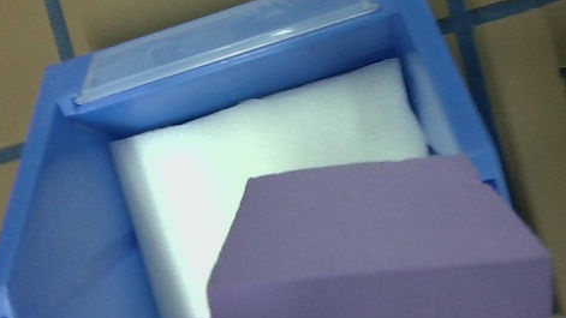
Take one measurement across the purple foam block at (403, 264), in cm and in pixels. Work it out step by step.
Actual size: about 7.2 cm
Endpoints: (216, 264), (549, 264)
Apparent size = 549 - 216 = 333 px
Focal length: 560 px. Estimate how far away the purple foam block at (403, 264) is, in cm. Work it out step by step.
Depth = focal length * actual size / apparent size = 560 * 7.2 / 333 = 12.1 cm
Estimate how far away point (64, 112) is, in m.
0.283
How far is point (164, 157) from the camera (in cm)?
31.7
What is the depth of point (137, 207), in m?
0.317
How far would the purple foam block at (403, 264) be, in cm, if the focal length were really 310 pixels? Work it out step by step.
Depth = focal length * actual size / apparent size = 310 * 7.2 / 333 = 6.7 cm
